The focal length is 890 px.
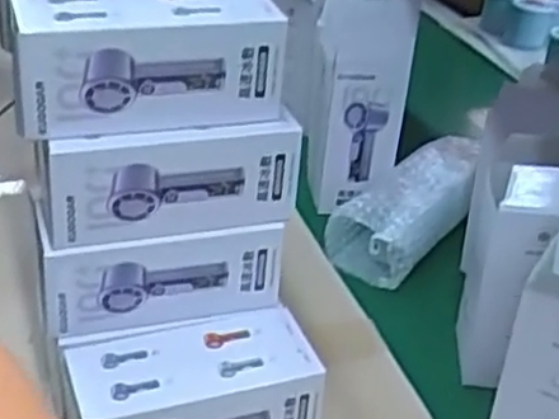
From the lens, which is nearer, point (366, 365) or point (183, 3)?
point (183, 3)

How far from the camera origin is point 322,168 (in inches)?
35.07

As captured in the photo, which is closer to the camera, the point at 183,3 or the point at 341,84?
the point at 183,3

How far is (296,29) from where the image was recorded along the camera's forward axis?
99.6 cm

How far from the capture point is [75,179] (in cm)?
54.7

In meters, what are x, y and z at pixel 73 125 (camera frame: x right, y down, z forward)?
(-0.126, -0.052, 0.539)

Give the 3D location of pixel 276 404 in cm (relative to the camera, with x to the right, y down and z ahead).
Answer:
(-0.2, 12.9, 59.3)

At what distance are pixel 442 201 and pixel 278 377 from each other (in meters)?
0.29

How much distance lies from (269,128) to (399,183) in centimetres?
29.9

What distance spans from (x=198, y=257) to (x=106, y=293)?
0.218 feet

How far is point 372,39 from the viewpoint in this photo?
2.674 ft

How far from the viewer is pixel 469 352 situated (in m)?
0.71

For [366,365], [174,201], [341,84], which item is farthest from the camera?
[341,84]

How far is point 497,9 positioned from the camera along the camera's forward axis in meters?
1.36

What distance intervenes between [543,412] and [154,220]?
0.928ft

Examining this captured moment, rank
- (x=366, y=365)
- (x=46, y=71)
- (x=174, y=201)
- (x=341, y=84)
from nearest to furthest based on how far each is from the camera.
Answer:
(x=46, y=71) < (x=174, y=201) < (x=366, y=365) < (x=341, y=84)

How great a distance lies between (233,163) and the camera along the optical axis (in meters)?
0.57

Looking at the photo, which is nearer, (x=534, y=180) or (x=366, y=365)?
(x=534, y=180)

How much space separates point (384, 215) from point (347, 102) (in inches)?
4.61

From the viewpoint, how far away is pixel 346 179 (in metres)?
0.88

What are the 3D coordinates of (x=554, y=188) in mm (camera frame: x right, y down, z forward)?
(189, -15, 621)

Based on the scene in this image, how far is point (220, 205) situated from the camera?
586 millimetres

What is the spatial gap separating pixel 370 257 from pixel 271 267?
0.21 metres
